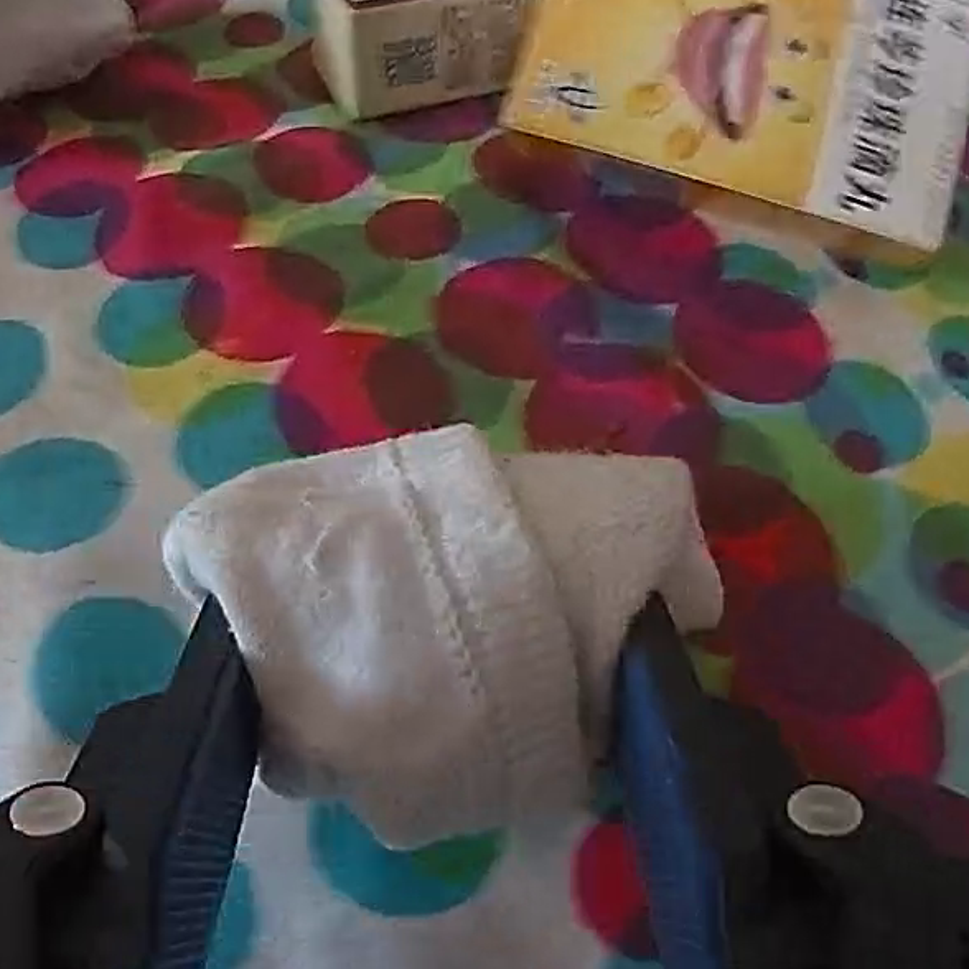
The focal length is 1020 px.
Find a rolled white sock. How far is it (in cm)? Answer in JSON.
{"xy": [424, 579], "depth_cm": 10.7}
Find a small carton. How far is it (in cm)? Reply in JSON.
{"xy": [424, 35], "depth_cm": 22.1}
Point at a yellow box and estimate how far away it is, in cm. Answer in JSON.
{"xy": [753, 68], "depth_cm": 18.4}
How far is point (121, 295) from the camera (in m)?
0.194
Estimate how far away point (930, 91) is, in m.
0.176
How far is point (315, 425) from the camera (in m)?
0.174
